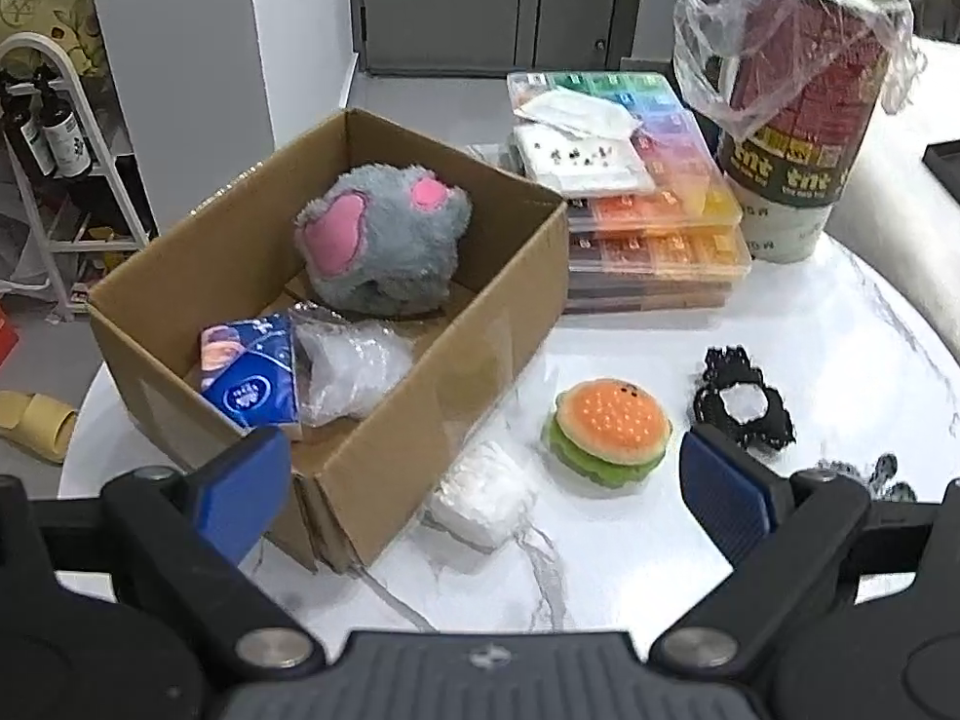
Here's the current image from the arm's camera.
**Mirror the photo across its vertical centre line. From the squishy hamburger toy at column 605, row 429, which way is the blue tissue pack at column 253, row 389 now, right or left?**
right

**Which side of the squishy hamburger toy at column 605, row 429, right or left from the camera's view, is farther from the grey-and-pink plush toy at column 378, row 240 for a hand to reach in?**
right

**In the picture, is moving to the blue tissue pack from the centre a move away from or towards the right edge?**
away from

